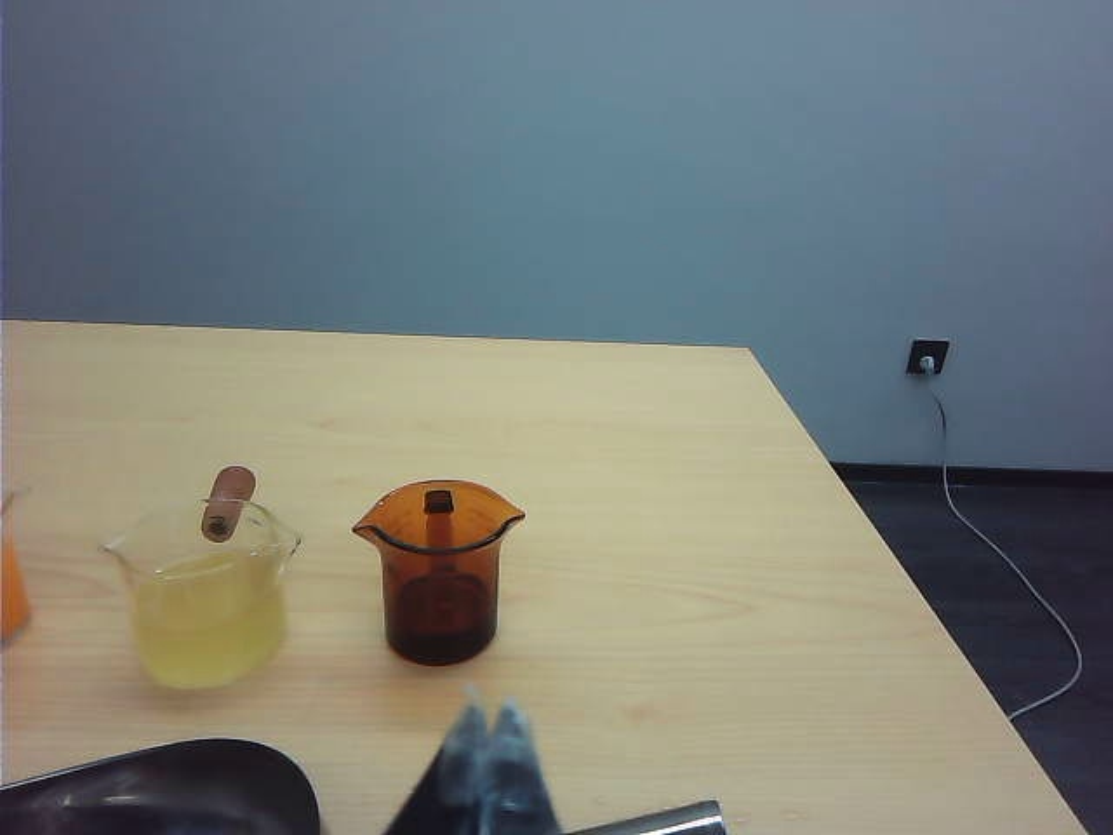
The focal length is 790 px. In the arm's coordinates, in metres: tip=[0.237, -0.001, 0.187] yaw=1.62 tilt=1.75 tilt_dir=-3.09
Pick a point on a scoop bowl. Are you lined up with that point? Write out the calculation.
Scoop bowl: at (174, 794)
Going straight down, the gripper lands: below the picture
Gap right in the picture: about -0.099 m
Gap up in the picture: about 0.097 m
Picture right, in the arm's axes = (cos(yaw), sin(yaw)) = (cos(1.62), sin(1.62)) = (-0.049, 0.999)
Picture up, in the arm's axes = (-sin(yaw), cos(yaw)) = (-0.999, -0.049)
Move = gap right * picture right + gap up * picture up = -0.099 * (-0.049, 0.999) + 0.097 * (-0.999, -0.049) = (-0.092, -0.104) m
Goal = tip + move = (0.237, -0.001) + (-0.092, -0.104) = (0.145, -0.105) m
Distance to move = sqrt((-0.092)^2 + (-0.104)^2) = 0.139 m
Lined up (within 0.02 m)? 0.139 >= 0.02, so no
